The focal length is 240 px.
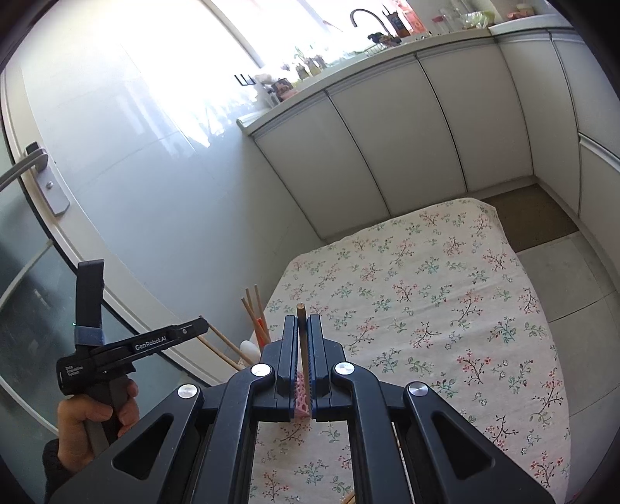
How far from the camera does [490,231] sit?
1.274 feet

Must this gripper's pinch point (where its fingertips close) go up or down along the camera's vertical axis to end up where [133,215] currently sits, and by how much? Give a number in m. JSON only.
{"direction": "up", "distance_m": 0.155}

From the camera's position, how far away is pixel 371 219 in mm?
1113

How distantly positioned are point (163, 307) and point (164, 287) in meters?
0.151

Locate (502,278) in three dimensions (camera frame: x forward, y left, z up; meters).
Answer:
(0.312, -0.353, -0.028)

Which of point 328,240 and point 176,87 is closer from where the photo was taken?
point 176,87

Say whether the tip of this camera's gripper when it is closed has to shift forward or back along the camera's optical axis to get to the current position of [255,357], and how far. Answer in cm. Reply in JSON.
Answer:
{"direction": "forward", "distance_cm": 20.9}

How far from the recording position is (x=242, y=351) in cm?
33.7

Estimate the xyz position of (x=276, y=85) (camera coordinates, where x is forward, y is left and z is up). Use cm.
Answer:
(120.3, 16.5, 112.3)

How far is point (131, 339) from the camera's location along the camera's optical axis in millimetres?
146

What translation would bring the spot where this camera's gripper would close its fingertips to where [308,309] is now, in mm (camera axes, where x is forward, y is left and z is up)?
(431, -13, -75)

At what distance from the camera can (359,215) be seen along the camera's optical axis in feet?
3.672

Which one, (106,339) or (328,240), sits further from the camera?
(328,240)

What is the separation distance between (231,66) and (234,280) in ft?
3.964

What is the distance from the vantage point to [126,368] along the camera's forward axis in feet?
0.457

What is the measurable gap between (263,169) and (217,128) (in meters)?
0.286

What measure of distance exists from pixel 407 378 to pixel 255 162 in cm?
97.7

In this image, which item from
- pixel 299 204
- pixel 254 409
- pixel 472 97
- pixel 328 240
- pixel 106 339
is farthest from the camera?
pixel 328 240

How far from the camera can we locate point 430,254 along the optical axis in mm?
459

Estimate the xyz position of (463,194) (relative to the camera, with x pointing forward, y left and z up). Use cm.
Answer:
(87.3, -73.1, 31.1)

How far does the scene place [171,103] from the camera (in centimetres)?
62.1

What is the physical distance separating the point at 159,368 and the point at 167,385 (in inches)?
1.57

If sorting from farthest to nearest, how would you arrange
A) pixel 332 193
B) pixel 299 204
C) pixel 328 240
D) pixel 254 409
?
pixel 328 240, pixel 299 204, pixel 332 193, pixel 254 409

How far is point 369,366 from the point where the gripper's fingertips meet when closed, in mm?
289

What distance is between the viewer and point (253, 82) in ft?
3.620

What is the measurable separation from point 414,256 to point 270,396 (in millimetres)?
489

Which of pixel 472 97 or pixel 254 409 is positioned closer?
pixel 254 409
